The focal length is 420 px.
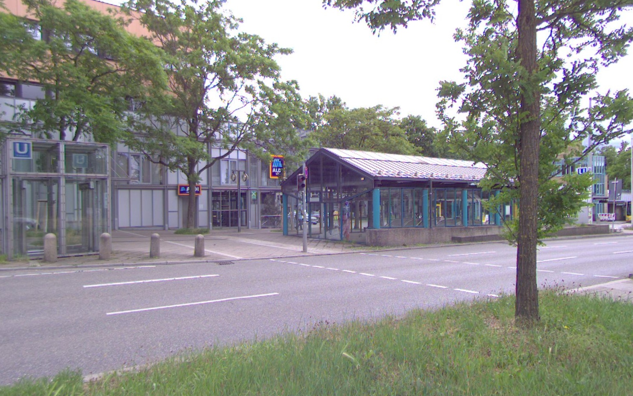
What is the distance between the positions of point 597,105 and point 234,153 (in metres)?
29.3

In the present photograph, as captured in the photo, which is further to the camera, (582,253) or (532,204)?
(582,253)

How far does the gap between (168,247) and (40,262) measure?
4419 millimetres

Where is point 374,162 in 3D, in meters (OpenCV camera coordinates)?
(2.85, -1.65, 20.93)

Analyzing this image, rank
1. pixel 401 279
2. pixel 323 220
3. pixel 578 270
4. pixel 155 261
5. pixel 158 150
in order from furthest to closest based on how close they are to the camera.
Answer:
pixel 158 150 → pixel 323 220 → pixel 155 261 → pixel 578 270 → pixel 401 279

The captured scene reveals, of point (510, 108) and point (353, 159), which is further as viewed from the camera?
point (353, 159)

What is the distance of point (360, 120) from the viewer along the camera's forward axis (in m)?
31.2

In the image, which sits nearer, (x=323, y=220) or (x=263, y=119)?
(x=323, y=220)

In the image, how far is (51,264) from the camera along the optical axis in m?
11.3

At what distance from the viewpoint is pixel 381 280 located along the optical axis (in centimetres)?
892

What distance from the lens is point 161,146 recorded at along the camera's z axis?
24425 mm

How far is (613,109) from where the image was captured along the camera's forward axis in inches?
167

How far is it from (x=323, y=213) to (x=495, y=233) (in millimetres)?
16915

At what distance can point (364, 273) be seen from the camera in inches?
389

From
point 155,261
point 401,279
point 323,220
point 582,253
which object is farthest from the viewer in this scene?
point 323,220

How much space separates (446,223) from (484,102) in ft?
61.3

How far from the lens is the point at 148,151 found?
2828cm

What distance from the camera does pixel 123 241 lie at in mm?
16659

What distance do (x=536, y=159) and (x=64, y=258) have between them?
12.5 m

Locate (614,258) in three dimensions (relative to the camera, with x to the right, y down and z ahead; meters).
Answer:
(8.74, 1.71, 12.81)

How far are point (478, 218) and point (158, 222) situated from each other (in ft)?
67.9

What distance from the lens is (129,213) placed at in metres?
27.5

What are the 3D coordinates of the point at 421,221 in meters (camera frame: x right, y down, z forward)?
(5.18, 1.14, 21.15)
